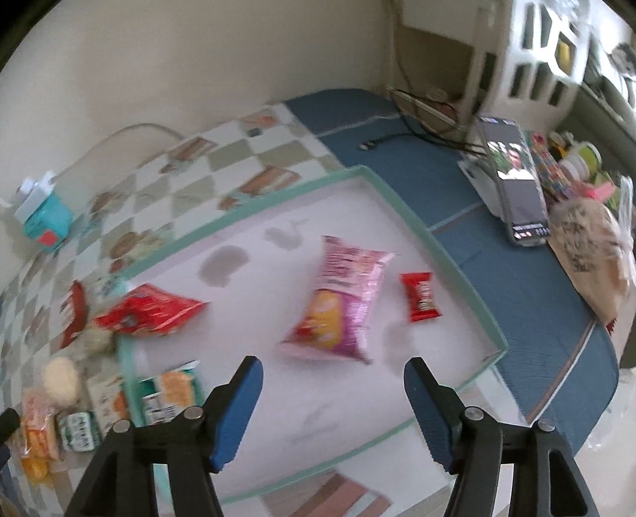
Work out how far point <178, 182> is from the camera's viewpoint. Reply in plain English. Roughly 34.2 cm.
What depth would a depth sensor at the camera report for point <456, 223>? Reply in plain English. It's roughly 26.6 cm from the lens.
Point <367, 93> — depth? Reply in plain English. Estimated at 46.6 cm.
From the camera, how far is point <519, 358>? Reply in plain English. Close to 17.9 cm.
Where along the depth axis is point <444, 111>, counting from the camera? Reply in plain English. About 41.7 cm.
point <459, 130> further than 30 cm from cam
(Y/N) Y
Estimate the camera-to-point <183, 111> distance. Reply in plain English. About 38.3 cm from the camera.
